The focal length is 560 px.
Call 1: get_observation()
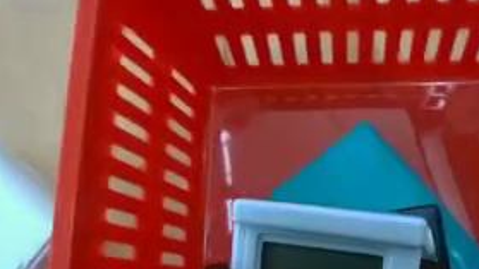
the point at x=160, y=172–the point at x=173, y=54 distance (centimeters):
3.1
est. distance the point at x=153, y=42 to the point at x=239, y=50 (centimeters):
2.5
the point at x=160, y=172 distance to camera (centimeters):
13.7
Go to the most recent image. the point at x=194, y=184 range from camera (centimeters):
15.4
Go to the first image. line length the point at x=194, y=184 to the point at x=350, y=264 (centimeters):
7.2
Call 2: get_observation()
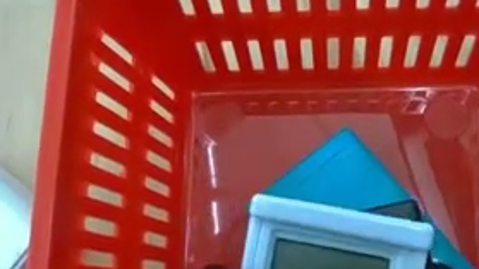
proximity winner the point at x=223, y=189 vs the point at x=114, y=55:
point at x=114, y=55
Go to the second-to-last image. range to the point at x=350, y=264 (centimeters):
9.0
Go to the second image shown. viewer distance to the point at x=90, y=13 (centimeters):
12.1
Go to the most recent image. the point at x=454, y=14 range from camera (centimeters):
13.0
